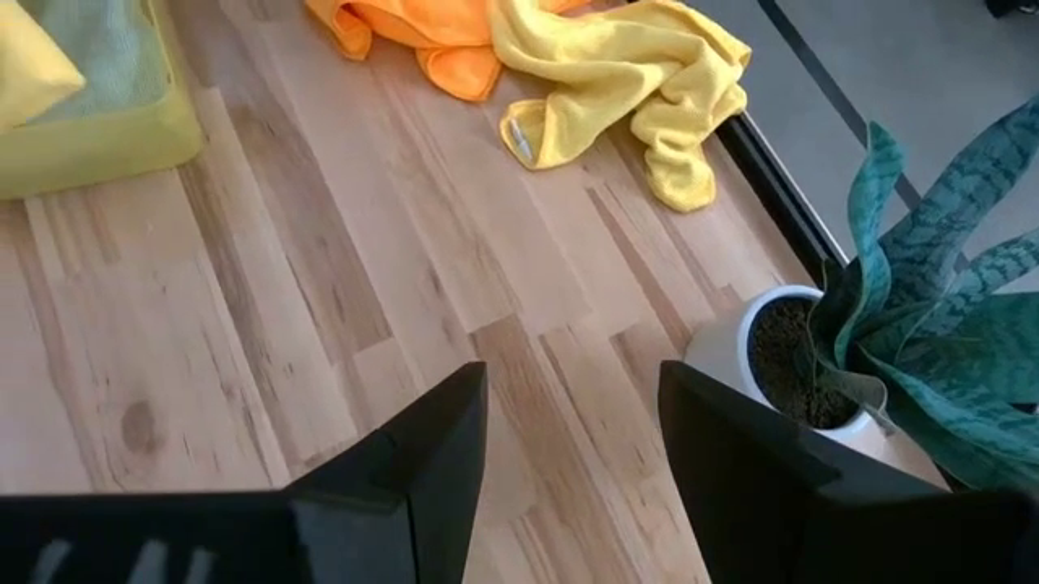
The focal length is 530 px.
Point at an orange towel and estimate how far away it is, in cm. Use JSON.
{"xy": [442, 26], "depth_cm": 42.1}
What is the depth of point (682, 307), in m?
0.399
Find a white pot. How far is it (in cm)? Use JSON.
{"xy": [716, 354], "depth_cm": 34.2}
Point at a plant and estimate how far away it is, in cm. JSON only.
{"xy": [921, 343], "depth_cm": 26.5}
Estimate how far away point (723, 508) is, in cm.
7.8
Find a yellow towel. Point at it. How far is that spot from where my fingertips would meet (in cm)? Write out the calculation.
Where the fingertips would meet: pixel (580, 381), depth ~ 10.9 cm
Yellow towel: pixel (640, 57), depth ~ 41.9 cm
Ahead = object depth - fingertip depth = 41.9 - 10.9 = 31.0 cm
Right of the fingertips ~ 7.8 cm
Down from the fingertips ~ -20.7 cm
Total distance = sqrt(ahead**2 + right**2 + down**2) = sqrt(31.0**2 + 7.8**2 + (-20.7)**2) = 38.1 cm
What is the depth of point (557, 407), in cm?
35.5
